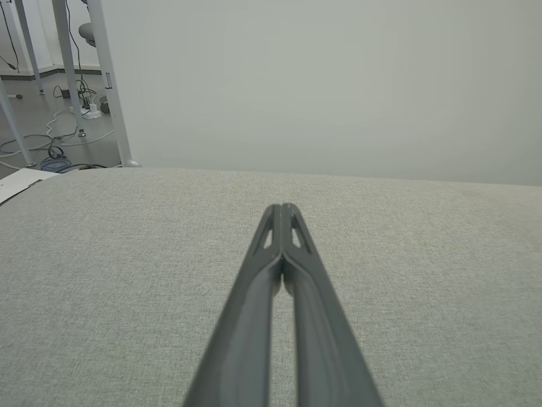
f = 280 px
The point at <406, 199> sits forty-one centimetres from the camera.
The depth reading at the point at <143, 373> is nineteen centimetres.
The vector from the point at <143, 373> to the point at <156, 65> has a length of sixty centimetres.
